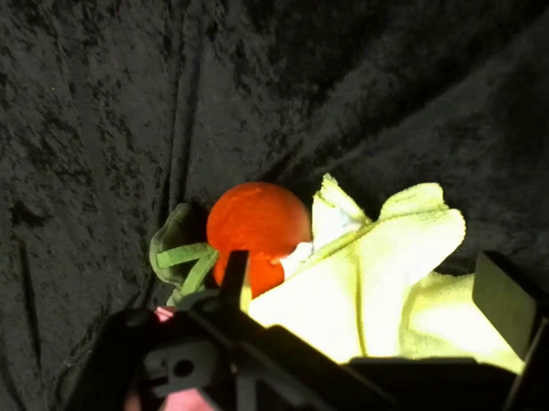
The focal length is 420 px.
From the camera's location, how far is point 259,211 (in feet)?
0.791

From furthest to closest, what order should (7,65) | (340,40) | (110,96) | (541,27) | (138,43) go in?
1. (7,65)
2. (110,96)
3. (138,43)
4. (340,40)
5. (541,27)

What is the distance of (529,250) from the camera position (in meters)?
0.240

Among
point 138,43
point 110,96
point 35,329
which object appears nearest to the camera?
point 138,43

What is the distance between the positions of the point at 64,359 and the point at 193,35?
1.273 ft

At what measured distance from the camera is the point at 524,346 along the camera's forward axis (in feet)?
0.413

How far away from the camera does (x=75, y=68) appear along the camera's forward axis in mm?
338

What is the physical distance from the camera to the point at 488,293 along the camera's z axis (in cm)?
14.9

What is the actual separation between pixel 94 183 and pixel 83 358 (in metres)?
0.225

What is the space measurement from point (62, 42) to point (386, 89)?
0.256 meters

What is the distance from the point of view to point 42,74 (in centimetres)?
35.6

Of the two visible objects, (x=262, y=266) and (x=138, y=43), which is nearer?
(x=262, y=266)

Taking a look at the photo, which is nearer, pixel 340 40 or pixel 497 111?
pixel 497 111

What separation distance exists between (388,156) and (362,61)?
0.192 ft

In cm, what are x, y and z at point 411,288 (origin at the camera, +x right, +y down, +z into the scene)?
(7.5, 4.6, 22.8)

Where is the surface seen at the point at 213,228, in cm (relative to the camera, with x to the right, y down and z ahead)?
(-3.7, 1.4, 25.5)

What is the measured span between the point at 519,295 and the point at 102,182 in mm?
334

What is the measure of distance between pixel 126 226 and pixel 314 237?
203mm

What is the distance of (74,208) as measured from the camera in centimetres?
39.8

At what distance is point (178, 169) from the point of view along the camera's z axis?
12.53 inches

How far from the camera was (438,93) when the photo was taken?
23.2cm

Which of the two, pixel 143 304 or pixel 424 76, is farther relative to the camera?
pixel 143 304

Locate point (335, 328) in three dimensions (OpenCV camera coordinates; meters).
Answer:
(0.032, 0.065, 0.219)
